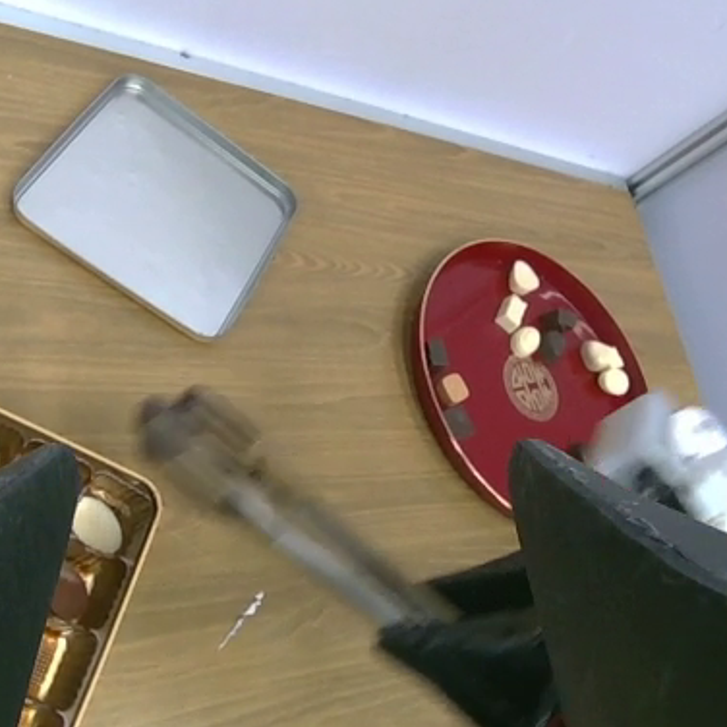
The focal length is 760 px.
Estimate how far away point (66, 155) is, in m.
0.582
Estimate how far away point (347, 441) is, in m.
0.608
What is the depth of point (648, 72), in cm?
83.3
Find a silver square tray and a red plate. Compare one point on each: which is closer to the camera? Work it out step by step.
Silver square tray: pixel (144, 194), depth ≈ 60.3 cm
Red plate: pixel (555, 403), depth ≈ 74.5 cm
Compare the depths: 60.3 < 74.5
Answer: silver square tray
